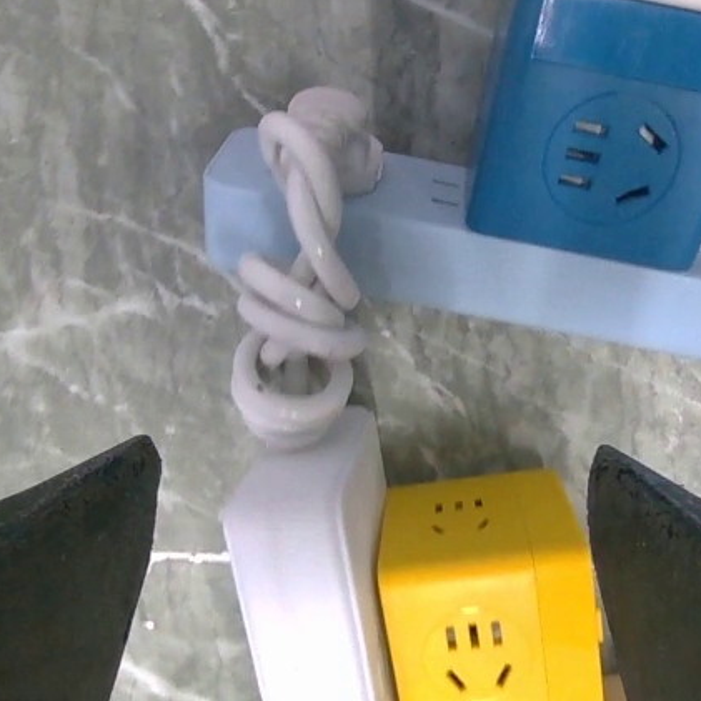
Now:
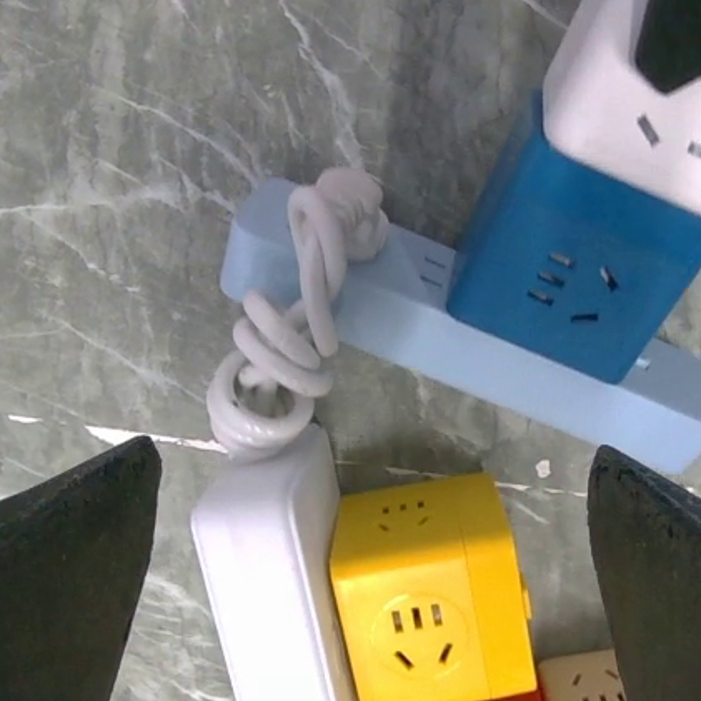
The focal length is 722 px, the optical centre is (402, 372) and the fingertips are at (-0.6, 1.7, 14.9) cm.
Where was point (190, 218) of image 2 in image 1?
[170, 327]
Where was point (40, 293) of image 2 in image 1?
[25, 422]
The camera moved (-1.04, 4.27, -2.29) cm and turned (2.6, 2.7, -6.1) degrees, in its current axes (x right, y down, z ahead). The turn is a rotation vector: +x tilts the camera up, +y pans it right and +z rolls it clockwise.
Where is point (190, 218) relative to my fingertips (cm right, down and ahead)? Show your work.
Match in image 1: (170, 327)
Lens distortion: small
Without the rotation = (170, 327) rotated by (-2.6, -2.7, 6.1) degrees = (137, 333)
Disparity in y = 333 - 218 = 115 px
Pixels from centre = 333 - 372 = -39 px
Depth = (focal length × move down - pixels from centre × move ahead) / disparity = (722 × 4.27 - (-39) × (-2.29)) / 115 = (3082.94 - 89.31) / 115 = 2993.63 / 115 = 26.0 cm
Right of the camera = (x - centre x) × depth / focal length = (190 - 402) × 26.0 / 722 = -7.6 cm
Down from the camera = (y - centre y) × depth / focal length = (218 - 372) × 26.0 / 722 = -5.5 cm
From the fingertips = (right, down, depth) - fingertips = (-7.6, -5.5, 26.0) - (-0.6, 1.7, 14.9) = (-7.0, -7.2, 11.1) cm
If I closed now, would that point be between the fingertips? no
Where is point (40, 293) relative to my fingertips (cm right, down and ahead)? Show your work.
Match in image 1: (25, 422)
Lens distortion: small
Without the rotation = (25, 422) rotated by (-2.6, -2.7, 6.1) degrees = (-26, 413)
Disparity in y = 413 - 293 = 120 px
Pixels from centre = 413 - 372 = 41 px
Depth = (focal length × move down - pixels from centre × move ahead) / disparity = (722 × 4.27 - 41 × (-2.29)) / 120 = (3082.94 - (-93.89)) / 120 = 3176.83 / 120 = 26.5 cm
Right of the camera ≈ -13.5 cm
Down from the camera ≈ -2.9 cm
From the fingertips = (right, down, depth) - fingertips = (-13.5, -2.9, 26.5) - (-0.6, 1.7, 14.9) = (-12.9, -4.6, 11.6) cm
If I closed now, would that point be between the fingertips? no
